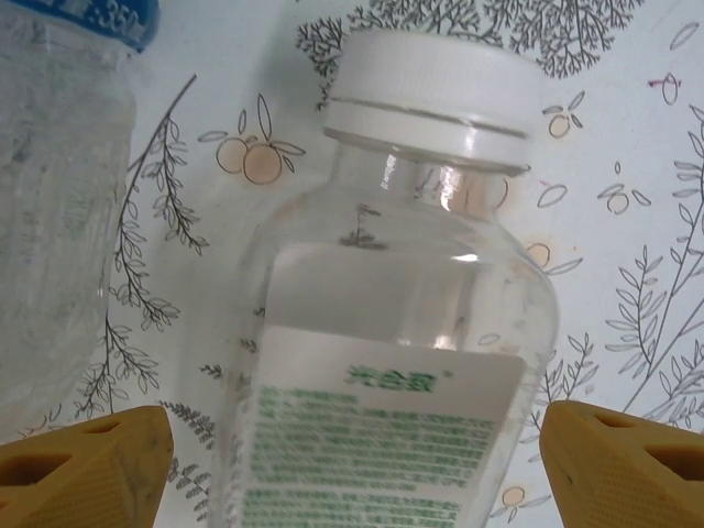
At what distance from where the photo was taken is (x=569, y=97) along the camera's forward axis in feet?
0.357

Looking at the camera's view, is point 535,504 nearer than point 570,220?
No

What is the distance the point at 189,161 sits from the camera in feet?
0.355

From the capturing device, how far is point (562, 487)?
0.085 m

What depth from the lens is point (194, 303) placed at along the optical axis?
121 millimetres

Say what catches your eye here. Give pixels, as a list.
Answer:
- clear plastic bottle (407,330)

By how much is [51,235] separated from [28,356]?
0.126 ft

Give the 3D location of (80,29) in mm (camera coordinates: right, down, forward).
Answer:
(-60, -53, 97)

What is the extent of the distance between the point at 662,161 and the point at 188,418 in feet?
0.508

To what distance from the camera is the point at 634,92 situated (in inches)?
4.30

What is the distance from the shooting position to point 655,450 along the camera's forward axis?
69mm

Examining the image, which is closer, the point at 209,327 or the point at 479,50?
the point at 479,50

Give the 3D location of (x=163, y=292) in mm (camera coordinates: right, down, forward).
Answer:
(-51, 8, 119)

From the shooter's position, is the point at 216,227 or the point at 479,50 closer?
the point at 479,50

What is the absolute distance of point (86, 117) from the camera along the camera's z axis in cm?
10.3

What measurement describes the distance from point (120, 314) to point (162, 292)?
0.014 meters

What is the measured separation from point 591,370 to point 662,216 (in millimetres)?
51

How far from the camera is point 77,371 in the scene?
0.125 m
